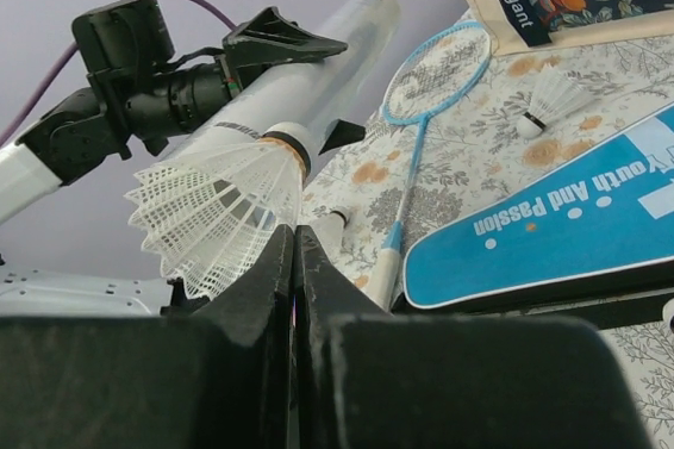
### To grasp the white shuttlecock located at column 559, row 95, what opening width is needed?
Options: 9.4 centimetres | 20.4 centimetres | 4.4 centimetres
4.4 centimetres

